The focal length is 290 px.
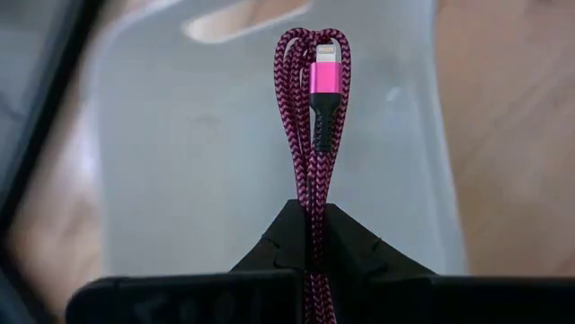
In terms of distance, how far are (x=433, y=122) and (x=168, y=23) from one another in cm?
19.9

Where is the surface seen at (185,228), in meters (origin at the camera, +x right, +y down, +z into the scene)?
(-0.075, 0.045, 0.208)

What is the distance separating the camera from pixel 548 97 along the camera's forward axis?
0.13m

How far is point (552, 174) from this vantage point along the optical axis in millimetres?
130

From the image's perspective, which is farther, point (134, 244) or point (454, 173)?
point (134, 244)

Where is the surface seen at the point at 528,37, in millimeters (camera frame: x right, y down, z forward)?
(111, -59, 134)

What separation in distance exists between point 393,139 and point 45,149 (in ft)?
1.00

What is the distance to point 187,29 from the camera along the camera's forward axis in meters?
0.21

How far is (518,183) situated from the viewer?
0.14m

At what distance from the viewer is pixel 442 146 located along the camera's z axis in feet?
0.48

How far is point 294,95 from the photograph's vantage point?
0.10 m

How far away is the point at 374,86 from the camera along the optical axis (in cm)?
16.0

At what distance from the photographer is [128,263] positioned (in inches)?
9.04

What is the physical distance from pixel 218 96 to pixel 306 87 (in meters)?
0.12

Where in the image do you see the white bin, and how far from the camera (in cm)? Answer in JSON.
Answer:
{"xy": [225, 135], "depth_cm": 19.6}

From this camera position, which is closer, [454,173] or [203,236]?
[454,173]

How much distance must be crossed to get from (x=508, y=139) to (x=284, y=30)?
13.7 centimetres

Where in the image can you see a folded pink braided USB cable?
(314, 127)
